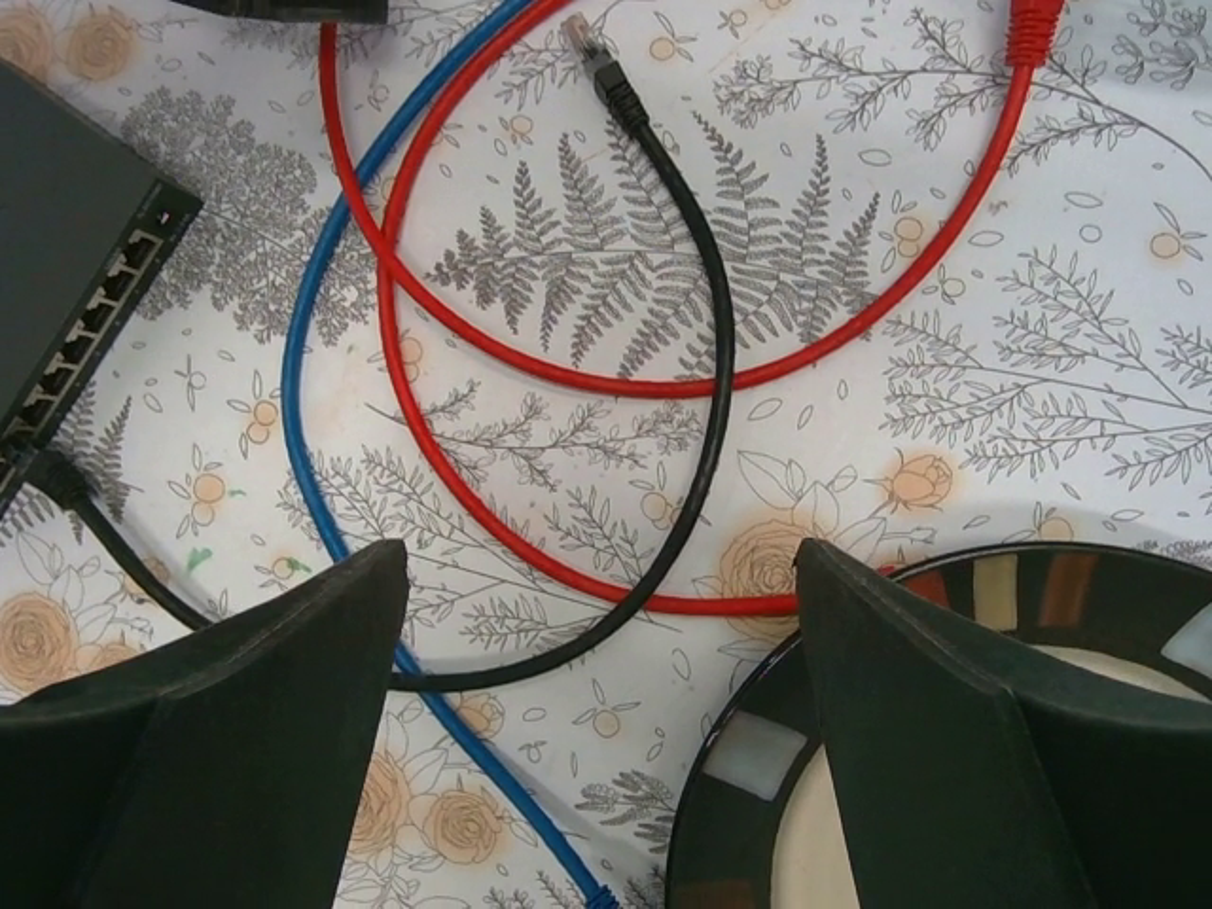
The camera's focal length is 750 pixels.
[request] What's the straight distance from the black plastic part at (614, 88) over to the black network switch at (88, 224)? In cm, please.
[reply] Around 19.4 cm
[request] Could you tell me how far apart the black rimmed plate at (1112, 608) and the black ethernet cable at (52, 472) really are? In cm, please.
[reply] Around 36.0 cm
